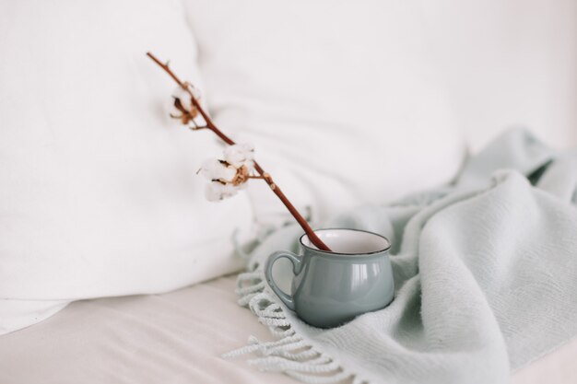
the gray ceramic mug breadth - 88 mm
the mug handle span - 56 mm
the mug handle span across - 34 mm
the mug rim long side - 84 mm
depth at the gray ceramic mug - 749 mm
